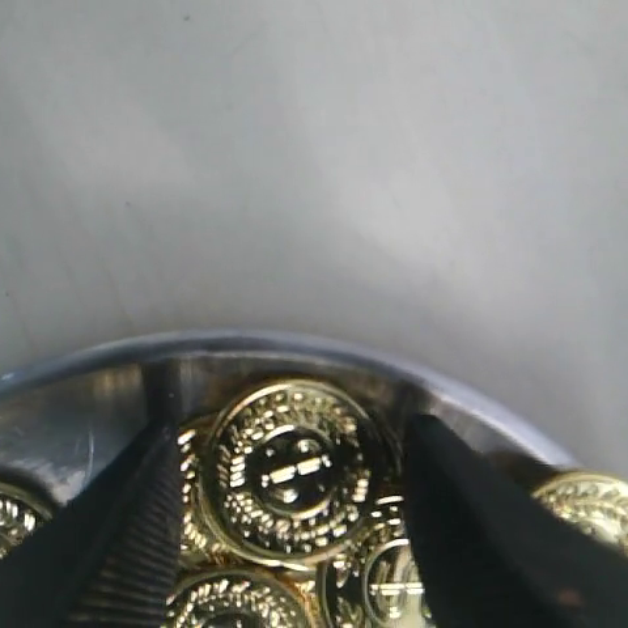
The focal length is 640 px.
> How far left/right must the TCP travel to sit in line with the gold coin at column 607, row 509? A rough figure will do. Spell it out.
Right six centimetres.
> How far does the gold coin at column 607, row 509 lie from the point of view of this shot? A rough figure will do. Spell it out.
Twelve centimetres.
